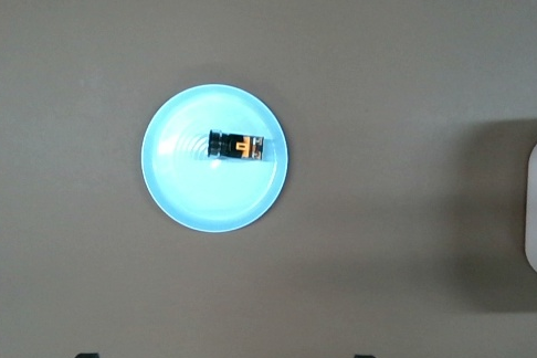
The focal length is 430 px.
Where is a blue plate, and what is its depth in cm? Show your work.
Position in the image: (213, 195)
Edges: (162, 106), (267, 210)
Size in pixels = √((267 - 162)² + (210 - 106)²) = 148 px
Real size ≈ 18.6 cm
Distance = focal length · real size / size in pixels = 430 · 18.6 / 148 = 54.0 cm
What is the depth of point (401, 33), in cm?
53.7
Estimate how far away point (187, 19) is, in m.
0.54
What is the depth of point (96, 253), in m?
0.57
